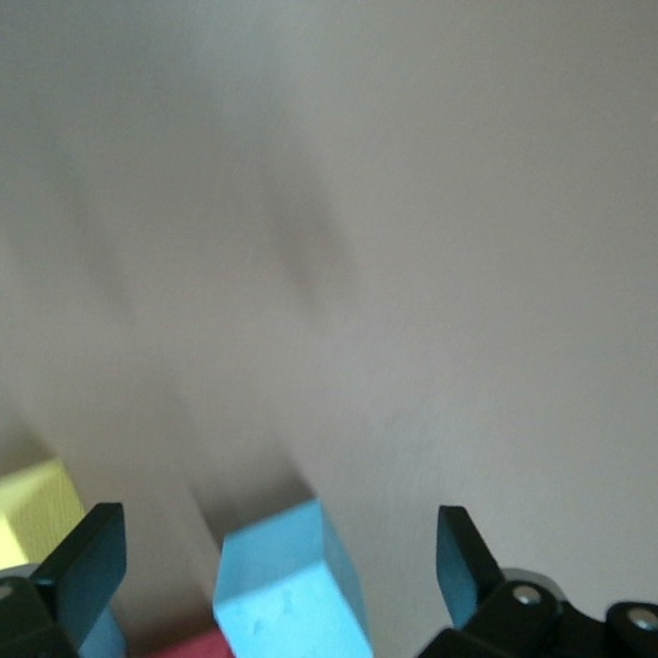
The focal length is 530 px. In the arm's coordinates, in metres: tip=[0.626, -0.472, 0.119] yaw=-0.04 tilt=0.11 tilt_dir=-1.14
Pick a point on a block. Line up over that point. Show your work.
Block: pixel (287, 602)
Spot straight below the gripper: (283, 407)
Offset right in the image ≈ 0.000 m
Offset up in the image ≈ -0.069 m
Image right, in the arm's axes = (cos(yaw), sin(yaw)) = (cos(-0.04), sin(-0.04)) = (0.999, -0.040)
Image up, in the arm's axes = (-sin(yaw), cos(yaw)) = (0.040, 0.999)
Move = offset right × image right + offset up × image up = 0.000 × (0.999, -0.040) + (-0.069) × (0.040, 0.999) = (-0.003, -0.069) m
Goal = tip + move = (0.626, -0.472) + (-0.003, -0.069) = (0.623, -0.541) m
Distance to move = √((-0.003)² + (-0.069)²) = 0.069 m
Lined up to begin with (within 0.02 m)? 0.069 ≥ 0.02, so no
